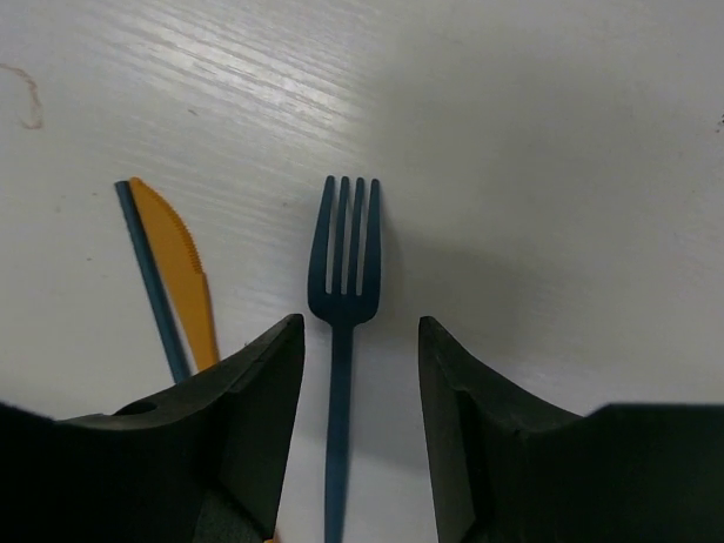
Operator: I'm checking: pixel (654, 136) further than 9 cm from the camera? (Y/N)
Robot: Y
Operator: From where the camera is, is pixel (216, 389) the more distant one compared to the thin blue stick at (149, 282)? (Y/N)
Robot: N
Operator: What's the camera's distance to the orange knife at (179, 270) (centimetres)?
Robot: Depth: 16.0 cm.
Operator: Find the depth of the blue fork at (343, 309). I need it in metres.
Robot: About 0.148 m.
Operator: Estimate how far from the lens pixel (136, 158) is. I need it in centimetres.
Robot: I'd estimate 14.9 cm.
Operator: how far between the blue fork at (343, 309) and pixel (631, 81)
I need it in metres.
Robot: That's roughly 0.111 m.
